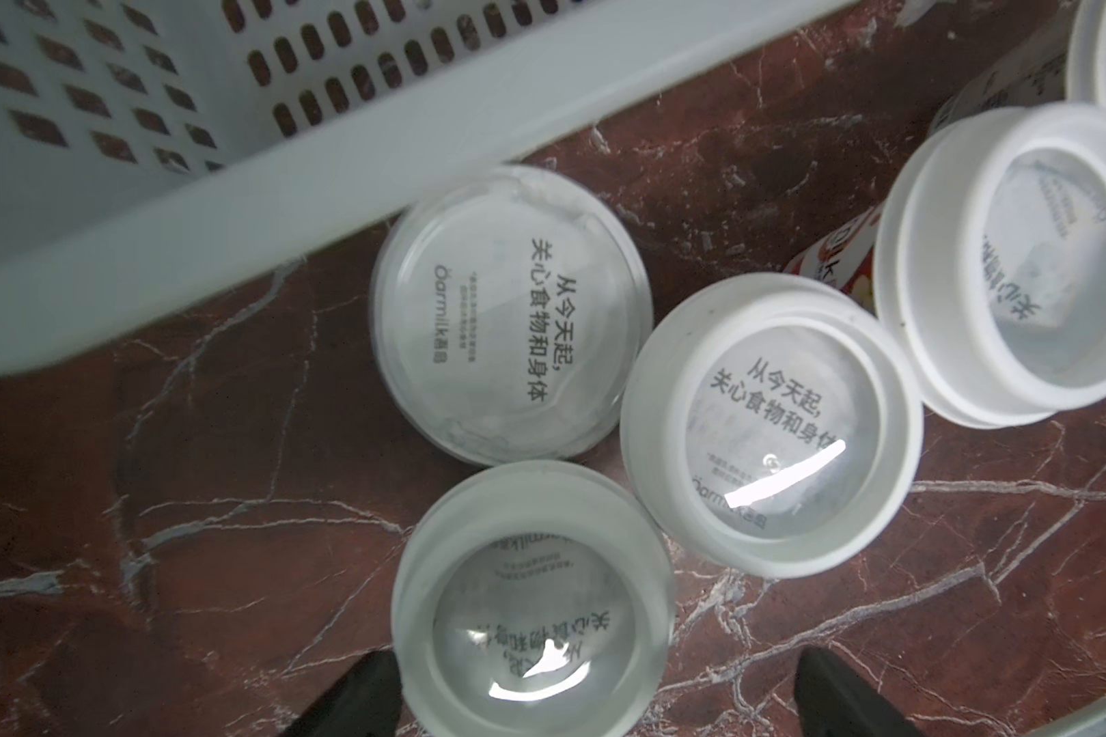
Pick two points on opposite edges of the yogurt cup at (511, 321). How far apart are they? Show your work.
Physical size ≈ 7.1 cm
Endpoints: (385, 381), (641, 261)
Size in pixels = √((641 - 385)² + (381 - 261)²) = 283 px
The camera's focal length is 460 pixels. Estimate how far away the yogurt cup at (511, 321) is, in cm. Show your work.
Depth = focal length · physical size / size in pixels = 460 · 7.1 / 283 = 11.5 cm
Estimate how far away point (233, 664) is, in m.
0.181
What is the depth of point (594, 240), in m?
0.118
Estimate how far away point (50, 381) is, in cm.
16.1
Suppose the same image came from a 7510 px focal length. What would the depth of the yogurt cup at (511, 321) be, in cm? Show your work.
Depth = focal length · physical size / size in pixels = 7510 · 7.1 / 283 = 188.4 cm
